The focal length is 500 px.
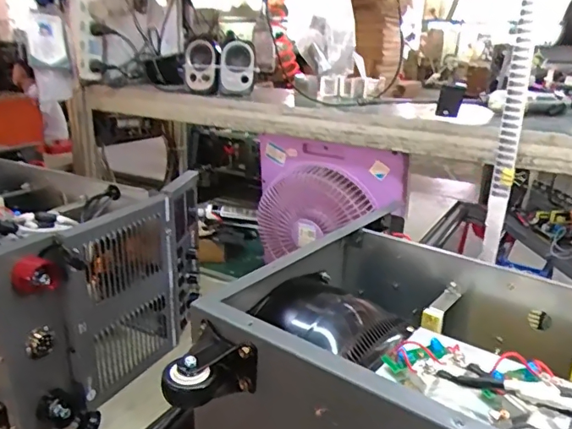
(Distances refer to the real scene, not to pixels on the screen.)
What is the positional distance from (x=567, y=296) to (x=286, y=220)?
53.9cm

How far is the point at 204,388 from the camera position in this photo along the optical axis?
41.6 centimetres

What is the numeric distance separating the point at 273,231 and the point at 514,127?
500mm

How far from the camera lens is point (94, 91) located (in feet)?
3.76

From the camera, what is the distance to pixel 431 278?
2.277ft

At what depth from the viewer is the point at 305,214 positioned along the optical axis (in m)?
0.99

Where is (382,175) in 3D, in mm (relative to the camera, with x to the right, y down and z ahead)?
(181, -74, 935)

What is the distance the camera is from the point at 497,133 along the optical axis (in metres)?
0.76

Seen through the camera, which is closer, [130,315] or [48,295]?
[48,295]

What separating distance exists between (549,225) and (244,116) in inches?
37.03

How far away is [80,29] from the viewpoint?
108.6 centimetres

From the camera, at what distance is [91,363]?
749 millimetres

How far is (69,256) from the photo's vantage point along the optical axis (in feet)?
2.01

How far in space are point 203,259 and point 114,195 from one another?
39.4 centimetres

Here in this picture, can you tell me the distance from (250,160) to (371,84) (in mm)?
629

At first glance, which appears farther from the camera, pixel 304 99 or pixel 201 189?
pixel 201 189

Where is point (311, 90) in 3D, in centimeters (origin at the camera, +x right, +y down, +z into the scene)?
(5.8, -27.9, 112.1)

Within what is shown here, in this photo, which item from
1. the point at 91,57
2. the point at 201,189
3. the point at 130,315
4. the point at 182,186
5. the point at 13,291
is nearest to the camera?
the point at 13,291

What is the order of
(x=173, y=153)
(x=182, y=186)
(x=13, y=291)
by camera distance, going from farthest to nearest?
1. (x=173, y=153)
2. (x=182, y=186)
3. (x=13, y=291)

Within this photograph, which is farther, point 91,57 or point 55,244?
point 91,57

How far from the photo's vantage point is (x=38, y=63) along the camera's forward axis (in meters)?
1.02

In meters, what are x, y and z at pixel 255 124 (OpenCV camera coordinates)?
(-0.062, -0.182, 1.003)

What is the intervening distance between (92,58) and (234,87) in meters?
0.41
